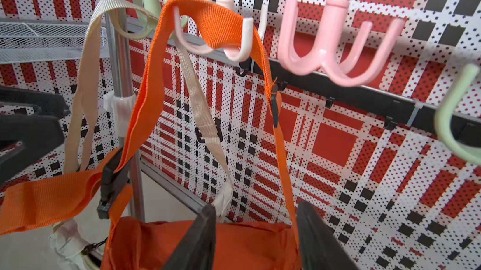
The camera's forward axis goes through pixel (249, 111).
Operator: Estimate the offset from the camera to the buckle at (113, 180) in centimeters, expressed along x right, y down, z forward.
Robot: (-12.8, 6.0, 17.7)
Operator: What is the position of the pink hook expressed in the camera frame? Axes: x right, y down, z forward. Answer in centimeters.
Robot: (3.8, -2.7, 11.0)
